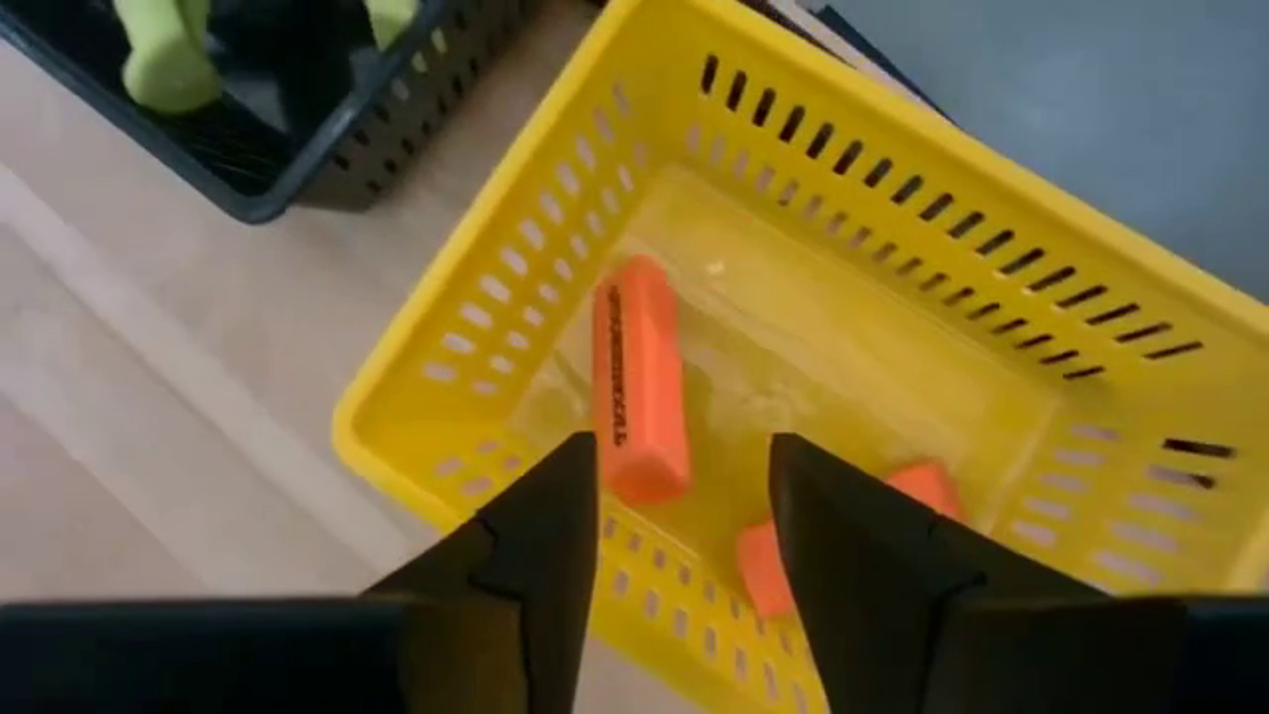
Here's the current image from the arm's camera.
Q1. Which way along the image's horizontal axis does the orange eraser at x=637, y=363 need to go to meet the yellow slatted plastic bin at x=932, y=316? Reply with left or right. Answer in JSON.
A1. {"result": "right"}

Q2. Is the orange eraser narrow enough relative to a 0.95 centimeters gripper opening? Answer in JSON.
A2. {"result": false}

